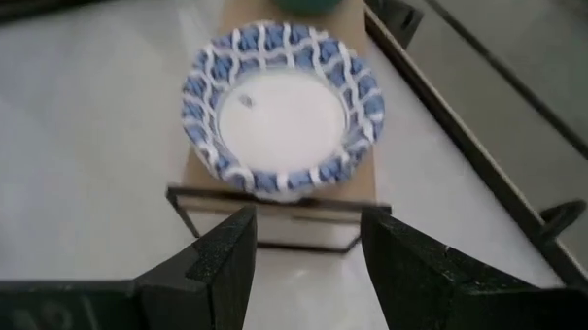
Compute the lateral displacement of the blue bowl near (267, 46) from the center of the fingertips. Left by 2.7 centimetres
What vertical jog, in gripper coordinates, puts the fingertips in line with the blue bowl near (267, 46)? Up by 5.8 centimetres
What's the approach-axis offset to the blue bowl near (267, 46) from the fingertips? 26.5 centimetres
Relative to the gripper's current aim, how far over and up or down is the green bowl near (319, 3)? Right by 3.8 centimetres, then up by 11.3 centimetres
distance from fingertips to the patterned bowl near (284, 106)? 24.3 centimetres
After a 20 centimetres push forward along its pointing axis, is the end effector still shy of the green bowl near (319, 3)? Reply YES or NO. YES
